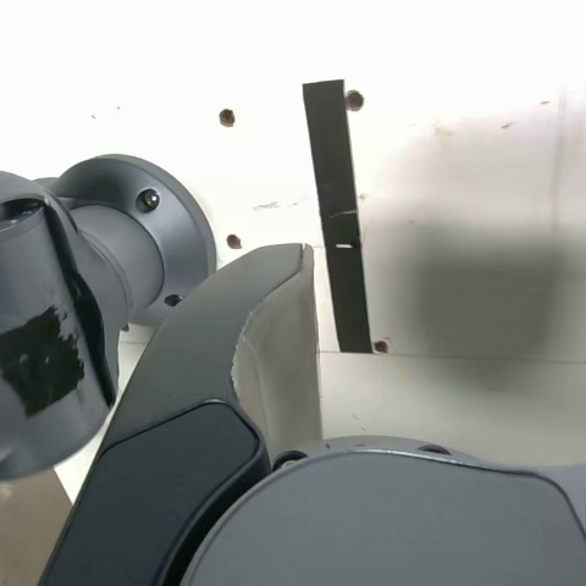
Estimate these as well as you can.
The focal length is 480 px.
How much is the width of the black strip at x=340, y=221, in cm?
1.9cm.
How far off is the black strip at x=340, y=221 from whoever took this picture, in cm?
24.8cm.
